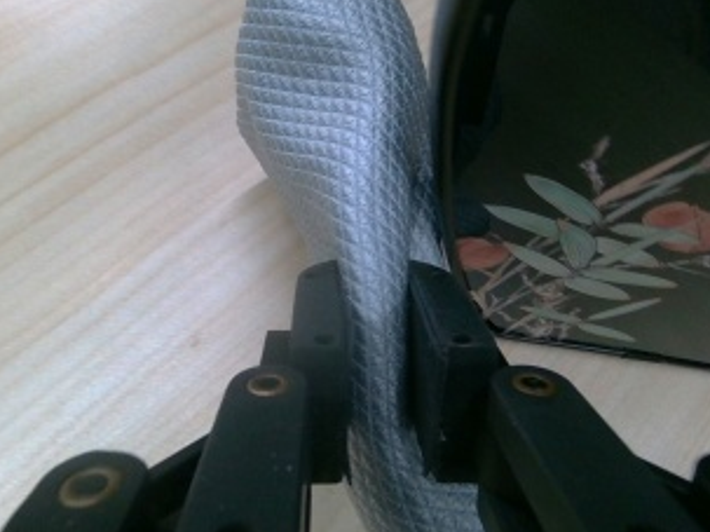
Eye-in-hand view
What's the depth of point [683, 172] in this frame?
9.5 centimetres

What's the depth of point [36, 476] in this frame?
12.7 centimetres

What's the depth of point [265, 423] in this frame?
6.1 centimetres

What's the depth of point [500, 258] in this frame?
11.8 centimetres

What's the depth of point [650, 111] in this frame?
8.4 centimetres

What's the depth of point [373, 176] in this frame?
9.0 centimetres

